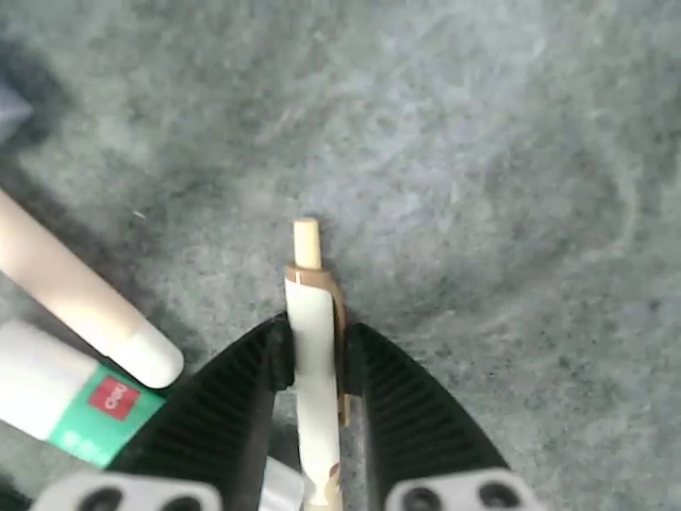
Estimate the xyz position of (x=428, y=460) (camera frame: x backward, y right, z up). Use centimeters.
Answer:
(-8.5, 1.4, -3.6)

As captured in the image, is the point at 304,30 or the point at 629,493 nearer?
the point at 304,30

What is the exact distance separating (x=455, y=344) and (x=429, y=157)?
4.9 centimetres

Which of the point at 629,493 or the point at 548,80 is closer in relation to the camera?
the point at 548,80

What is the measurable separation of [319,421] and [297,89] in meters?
0.08

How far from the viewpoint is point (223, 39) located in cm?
9.8

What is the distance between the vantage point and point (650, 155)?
0.11m

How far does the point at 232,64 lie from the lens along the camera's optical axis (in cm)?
9.9

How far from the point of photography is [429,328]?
123mm

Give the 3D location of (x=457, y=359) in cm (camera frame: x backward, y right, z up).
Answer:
(-12.6, 2.8, -2.7)

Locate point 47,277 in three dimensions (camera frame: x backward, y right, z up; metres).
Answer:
(-0.105, -0.066, -0.005)

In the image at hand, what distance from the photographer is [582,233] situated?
11.5 centimetres

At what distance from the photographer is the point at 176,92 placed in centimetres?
10.1

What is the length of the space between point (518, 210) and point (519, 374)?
46 millimetres

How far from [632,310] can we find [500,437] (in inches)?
1.94

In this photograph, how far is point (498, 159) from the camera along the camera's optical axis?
10.8 cm

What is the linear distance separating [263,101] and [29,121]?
0.05m

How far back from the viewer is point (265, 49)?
9.9cm

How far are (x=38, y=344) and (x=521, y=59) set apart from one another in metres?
0.12

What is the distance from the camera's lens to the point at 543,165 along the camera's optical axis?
0.11m
